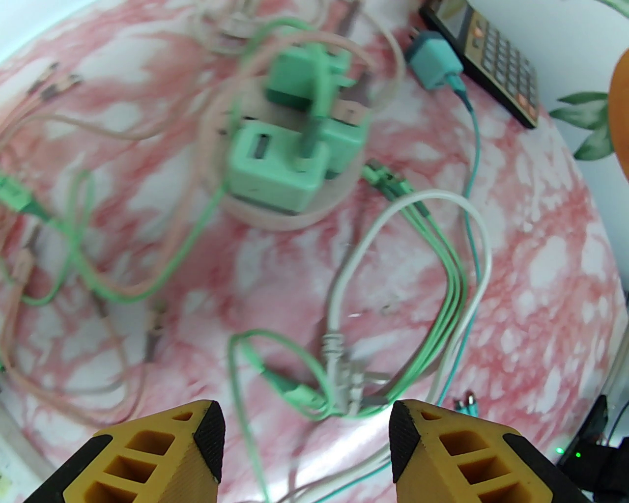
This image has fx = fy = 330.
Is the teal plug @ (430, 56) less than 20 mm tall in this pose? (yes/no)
No
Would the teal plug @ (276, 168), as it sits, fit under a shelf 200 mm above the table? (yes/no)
Yes
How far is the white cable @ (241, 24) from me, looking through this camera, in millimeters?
230 mm
